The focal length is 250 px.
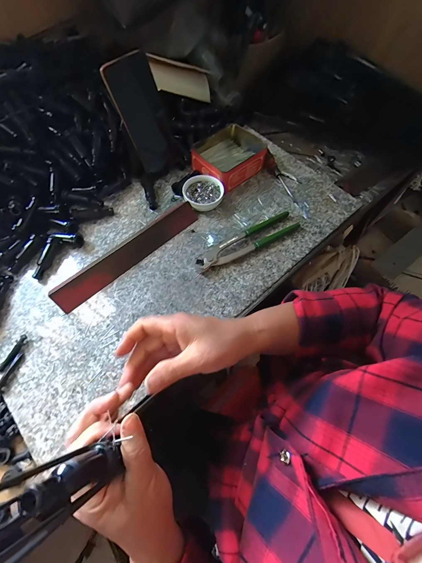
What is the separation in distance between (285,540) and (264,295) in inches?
10.57

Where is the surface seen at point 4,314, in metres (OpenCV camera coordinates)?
(-0.303, 0.049, 0.363)

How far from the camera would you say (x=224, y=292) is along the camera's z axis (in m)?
0.39

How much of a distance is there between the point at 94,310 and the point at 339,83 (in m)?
0.71

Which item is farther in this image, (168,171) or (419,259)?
(419,259)

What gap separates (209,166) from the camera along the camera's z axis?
457mm

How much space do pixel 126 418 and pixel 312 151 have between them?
2.129 feet

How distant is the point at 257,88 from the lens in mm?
693

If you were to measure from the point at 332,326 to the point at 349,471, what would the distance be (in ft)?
0.46

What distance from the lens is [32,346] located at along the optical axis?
339 mm

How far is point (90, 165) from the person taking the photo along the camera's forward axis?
43.7 centimetres

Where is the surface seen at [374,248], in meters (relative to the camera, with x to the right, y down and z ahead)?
(0.947, -0.194, 1.439)

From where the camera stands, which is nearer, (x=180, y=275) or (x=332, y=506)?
(x=332, y=506)

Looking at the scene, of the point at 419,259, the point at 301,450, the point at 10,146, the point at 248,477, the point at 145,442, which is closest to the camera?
the point at 145,442

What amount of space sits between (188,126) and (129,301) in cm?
36.7

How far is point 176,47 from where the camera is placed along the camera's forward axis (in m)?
0.56

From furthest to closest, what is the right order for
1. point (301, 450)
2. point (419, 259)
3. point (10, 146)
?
1. point (419, 259)
2. point (10, 146)
3. point (301, 450)

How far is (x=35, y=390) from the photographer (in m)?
0.32

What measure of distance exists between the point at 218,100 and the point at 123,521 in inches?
30.67

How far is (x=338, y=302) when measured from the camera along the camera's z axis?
309mm

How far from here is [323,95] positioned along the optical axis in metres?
0.61

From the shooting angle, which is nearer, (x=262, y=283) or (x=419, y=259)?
(x=262, y=283)

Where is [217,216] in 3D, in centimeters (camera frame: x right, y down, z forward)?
(1.3, -12.1, 45.7)
